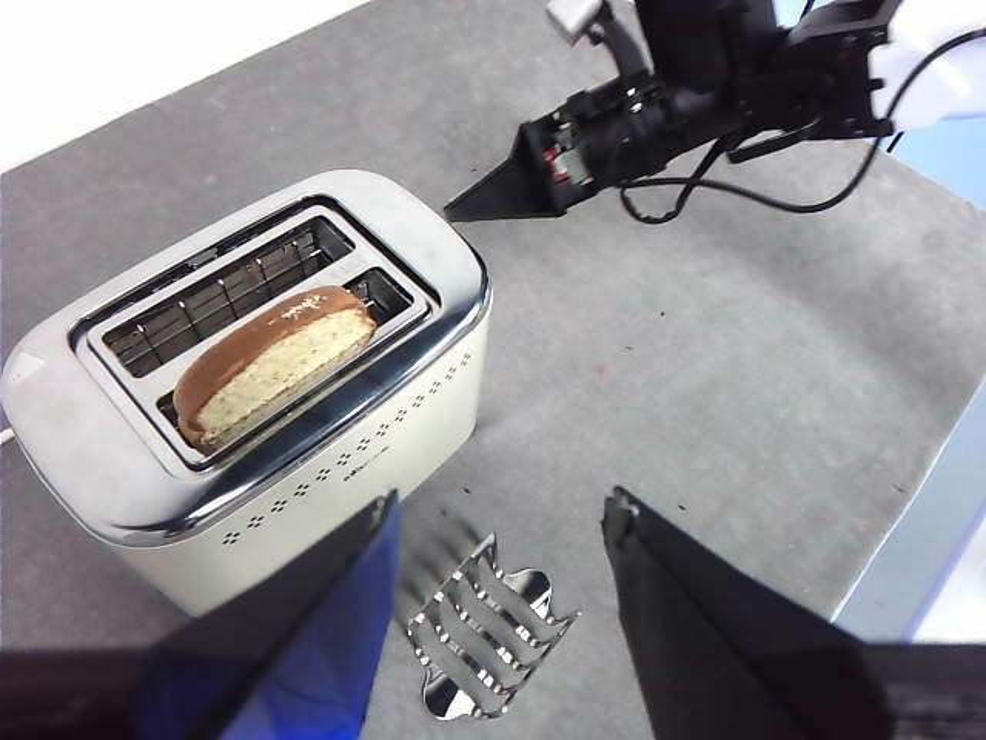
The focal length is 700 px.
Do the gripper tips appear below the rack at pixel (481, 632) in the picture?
No.
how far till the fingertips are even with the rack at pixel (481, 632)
27.2 centimetres.
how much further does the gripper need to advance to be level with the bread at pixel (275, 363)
19.4 centimetres.
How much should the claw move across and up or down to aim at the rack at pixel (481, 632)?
1.6 centimetres to the left / 26.5 centimetres down.
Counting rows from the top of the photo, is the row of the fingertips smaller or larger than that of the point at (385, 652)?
Smaller.
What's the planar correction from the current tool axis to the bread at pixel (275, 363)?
10.8 centimetres to the left / 4.0 centimetres down.
